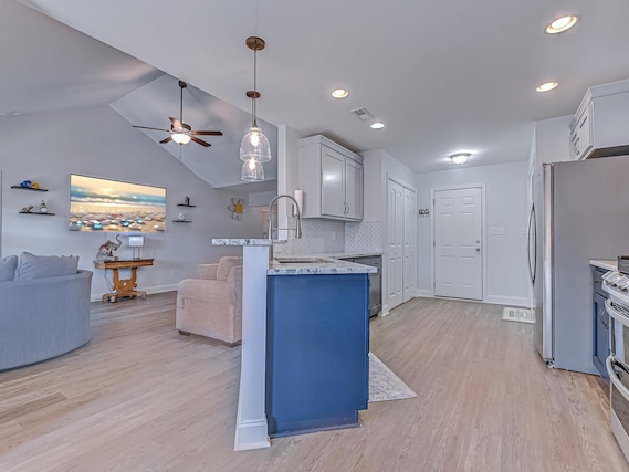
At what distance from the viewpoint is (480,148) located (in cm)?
455

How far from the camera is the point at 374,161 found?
15.5ft

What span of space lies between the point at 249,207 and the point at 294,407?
713cm

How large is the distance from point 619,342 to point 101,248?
661cm

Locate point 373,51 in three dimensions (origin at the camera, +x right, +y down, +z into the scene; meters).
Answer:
(0.42, -1.34, 2.27)

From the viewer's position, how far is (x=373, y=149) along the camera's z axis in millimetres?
4681

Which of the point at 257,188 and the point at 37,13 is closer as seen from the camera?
the point at 37,13

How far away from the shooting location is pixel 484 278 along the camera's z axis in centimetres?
541

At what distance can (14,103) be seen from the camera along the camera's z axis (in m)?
4.01

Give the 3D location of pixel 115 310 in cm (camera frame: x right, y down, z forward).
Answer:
(-301, 112, 470)

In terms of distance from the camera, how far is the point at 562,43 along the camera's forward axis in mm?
2156

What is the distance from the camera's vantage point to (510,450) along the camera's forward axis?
1.58m

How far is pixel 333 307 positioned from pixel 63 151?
5.65 metres

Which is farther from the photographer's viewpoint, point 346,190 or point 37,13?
point 346,190

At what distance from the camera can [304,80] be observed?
8.78ft

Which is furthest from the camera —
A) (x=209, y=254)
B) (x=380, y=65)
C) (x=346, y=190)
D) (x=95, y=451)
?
(x=209, y=254)

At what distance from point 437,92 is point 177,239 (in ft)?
19.0

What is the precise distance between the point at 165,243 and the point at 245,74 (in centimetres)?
490

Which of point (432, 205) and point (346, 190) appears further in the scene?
point (432, 205)

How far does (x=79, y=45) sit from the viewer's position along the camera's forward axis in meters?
3.20

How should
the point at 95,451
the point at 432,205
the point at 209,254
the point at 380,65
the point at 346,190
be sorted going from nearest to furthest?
the point at 95,451 < the point at 380,65 < the point at 346,190 < the point at 432,205 < the point at 209,254

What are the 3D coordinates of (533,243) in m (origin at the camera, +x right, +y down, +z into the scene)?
(2.18, 0.08, 3.12)

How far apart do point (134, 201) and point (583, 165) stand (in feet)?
21.5
